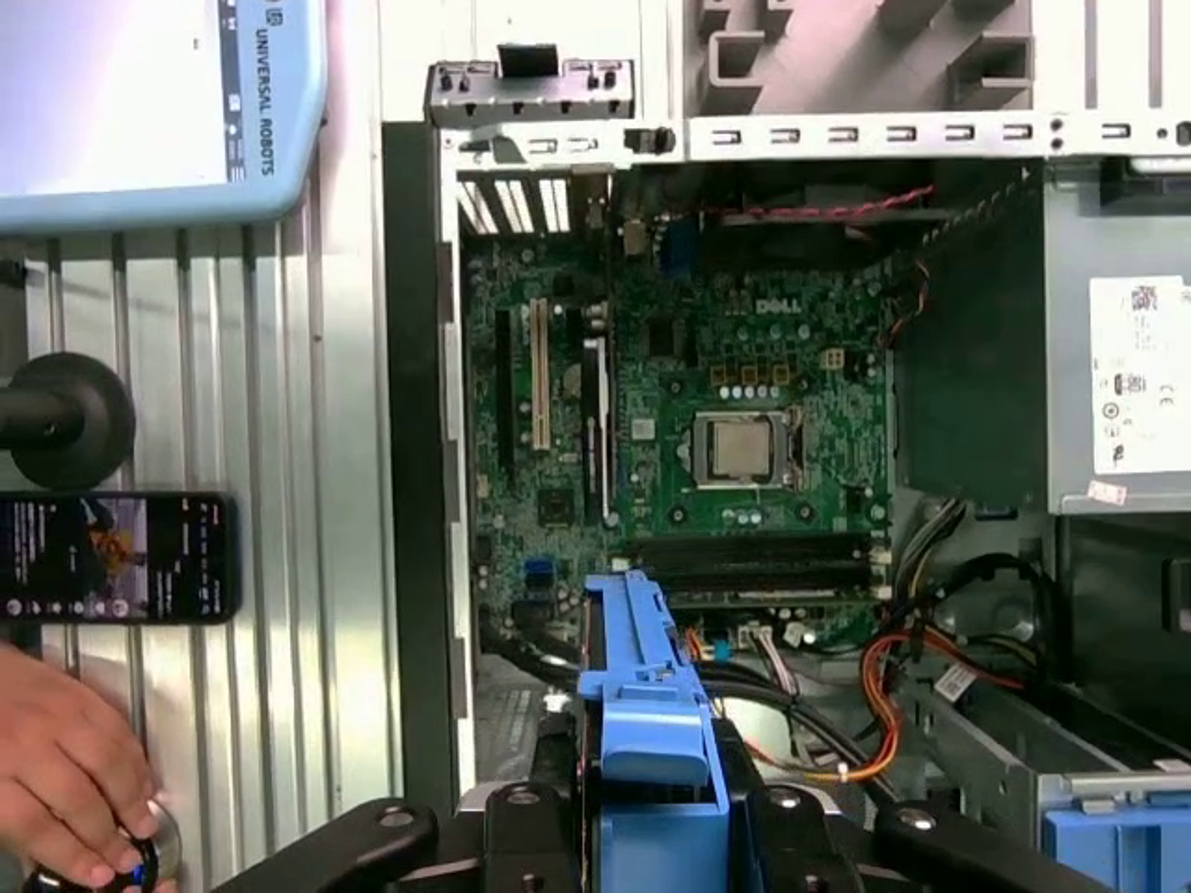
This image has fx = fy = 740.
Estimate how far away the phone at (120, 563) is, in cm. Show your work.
True span ≈ 7.8 cm
Edges: (120, 493), (120, 624)
Span in pixels = 624 - 493 = 131 px
Distance = focal length · true span / span in pixels = 740 · 7.8 / 131 = 44.1 cm
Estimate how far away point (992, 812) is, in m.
0.32
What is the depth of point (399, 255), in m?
0.27
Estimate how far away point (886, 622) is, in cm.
42.1
